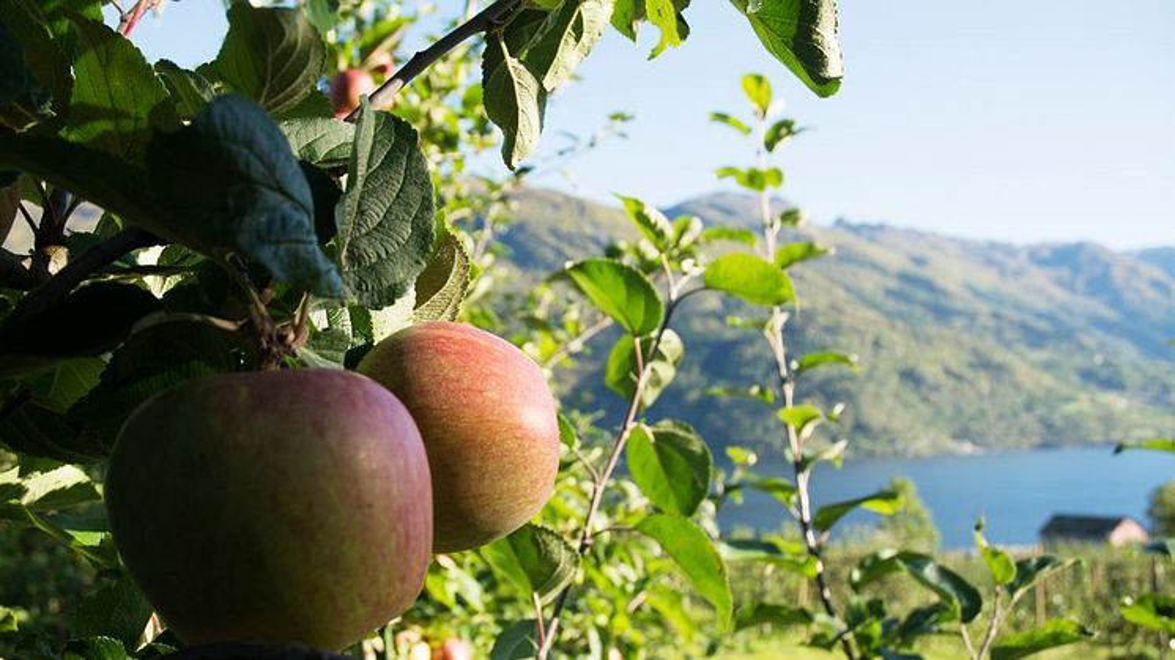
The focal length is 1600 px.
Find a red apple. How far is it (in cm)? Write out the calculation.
Location: (273, 506)
Opposite edges: (106, 493), (430, 519)
Size in the image = √((430 - 106)² + (519 - 493)²) = 325 px
Actual size ≈ 8.1 cm
Depth = focal length × actual size / size in the image = 1600 × 8.1 / 325 = 39.9 cm
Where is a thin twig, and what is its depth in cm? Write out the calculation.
Location: (84, 270)
Opposite edges: (13, 314), (147, 232)
Size in the image = √((147 - 13)² + (314 - 232)²) = 157 px
Actual size ≈ 4.2 cm
Depth = focal length × actual size / size in the image = 1600 × 4.2 / 157 = 42.8 cm
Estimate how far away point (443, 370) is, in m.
0.481
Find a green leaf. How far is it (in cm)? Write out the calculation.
Location: (385, 211)
Opposite edges: (378, 307), (389, 114)
Size in the image = √((389 - 378)² + (307 - 114)²) = 193 px
Actual size ≈ 5.4 cm
Depth = focal length × actual size / size in the image = 1600 × 5.4 / 193 = 44.8 cm
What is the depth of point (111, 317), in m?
0.453
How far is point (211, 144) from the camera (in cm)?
38.3
